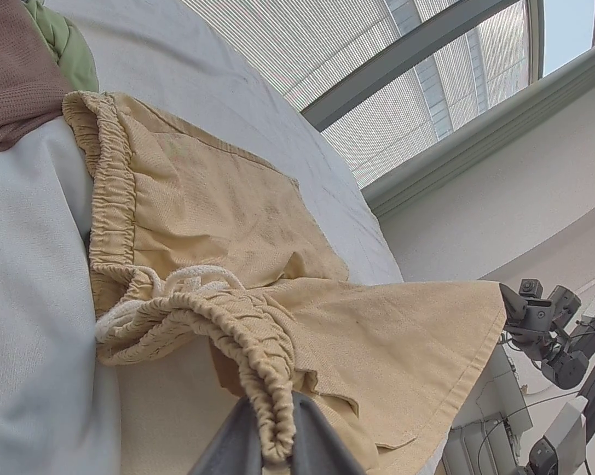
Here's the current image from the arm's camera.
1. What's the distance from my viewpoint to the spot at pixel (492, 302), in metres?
0.293 m.
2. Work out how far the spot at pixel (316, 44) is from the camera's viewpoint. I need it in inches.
46.3 in.
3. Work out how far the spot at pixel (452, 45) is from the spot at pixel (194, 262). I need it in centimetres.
181.4 cm.
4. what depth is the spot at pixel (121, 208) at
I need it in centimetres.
14.9 cm.
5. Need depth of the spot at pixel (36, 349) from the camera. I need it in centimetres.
8.8 cm.
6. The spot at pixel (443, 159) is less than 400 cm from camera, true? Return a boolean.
True
